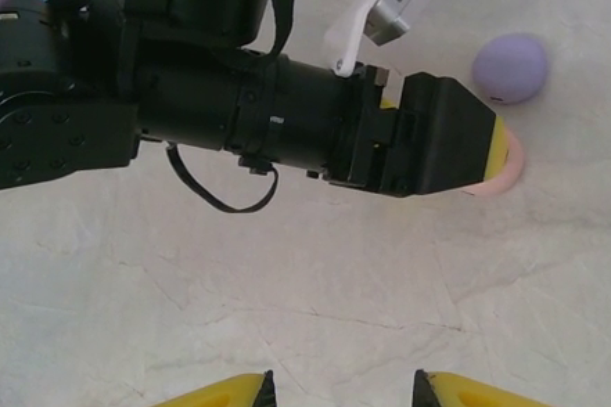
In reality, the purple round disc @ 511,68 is five centimetres wide.
